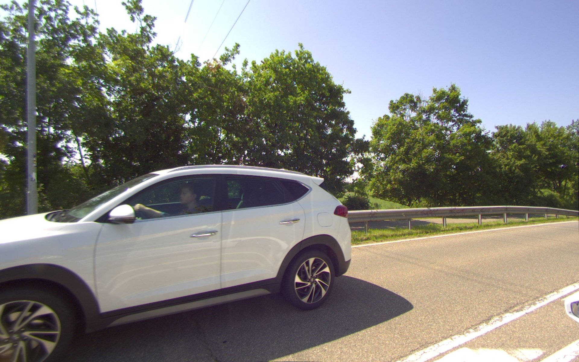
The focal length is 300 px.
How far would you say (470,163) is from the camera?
21.5 meters

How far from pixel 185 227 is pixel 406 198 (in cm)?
2155

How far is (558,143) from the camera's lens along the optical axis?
105 ft

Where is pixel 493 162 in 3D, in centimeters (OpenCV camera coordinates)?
(1553, -152, 2281)

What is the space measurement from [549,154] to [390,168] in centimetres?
2102

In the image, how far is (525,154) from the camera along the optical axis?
24.9m

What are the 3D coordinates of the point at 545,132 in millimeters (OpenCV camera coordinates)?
(25041, -4830, 29252)

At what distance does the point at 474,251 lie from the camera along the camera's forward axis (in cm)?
683

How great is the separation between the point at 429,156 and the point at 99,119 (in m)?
21.9

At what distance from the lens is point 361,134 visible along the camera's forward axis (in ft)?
49.7

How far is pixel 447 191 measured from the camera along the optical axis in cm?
2289

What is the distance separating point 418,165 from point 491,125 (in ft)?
44.4

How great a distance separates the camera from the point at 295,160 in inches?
540

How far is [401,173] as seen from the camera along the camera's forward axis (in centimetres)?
2074

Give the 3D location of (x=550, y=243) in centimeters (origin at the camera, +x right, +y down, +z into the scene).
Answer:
(694, 155, 796)

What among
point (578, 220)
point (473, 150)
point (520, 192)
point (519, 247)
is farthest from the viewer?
point (520, 192)

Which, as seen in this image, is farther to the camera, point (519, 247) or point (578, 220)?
point (578, 220)

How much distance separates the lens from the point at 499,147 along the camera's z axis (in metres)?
26.0

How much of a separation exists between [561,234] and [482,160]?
1563 cm

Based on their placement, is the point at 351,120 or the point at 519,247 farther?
the point at 351,120

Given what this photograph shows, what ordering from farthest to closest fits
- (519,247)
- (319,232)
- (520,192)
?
(520,192)
(519,247)
(319,232)

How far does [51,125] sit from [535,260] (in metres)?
13.4

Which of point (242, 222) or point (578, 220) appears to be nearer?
point (242, 222)
